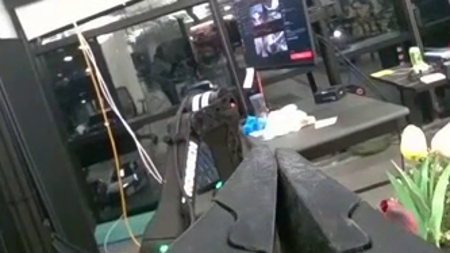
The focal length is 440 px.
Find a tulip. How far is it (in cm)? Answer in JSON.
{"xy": [414, 145], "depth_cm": 58.2}
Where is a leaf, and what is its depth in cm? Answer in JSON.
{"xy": [438, 200], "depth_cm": 59.7}
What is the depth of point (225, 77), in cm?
367.1
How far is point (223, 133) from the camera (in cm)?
70.5
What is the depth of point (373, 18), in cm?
363.3
